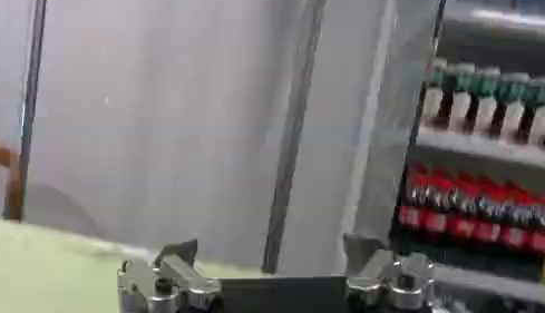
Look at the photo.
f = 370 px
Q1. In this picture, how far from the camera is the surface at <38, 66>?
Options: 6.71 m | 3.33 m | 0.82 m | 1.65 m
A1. 1.65 m

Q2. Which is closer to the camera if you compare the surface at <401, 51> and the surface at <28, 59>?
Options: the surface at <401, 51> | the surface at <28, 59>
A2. the surface at <401, 51>

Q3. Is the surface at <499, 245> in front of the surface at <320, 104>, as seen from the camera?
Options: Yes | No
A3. Yes

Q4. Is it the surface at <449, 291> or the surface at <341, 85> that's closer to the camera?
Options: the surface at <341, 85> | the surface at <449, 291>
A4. the surface at <449, 291>

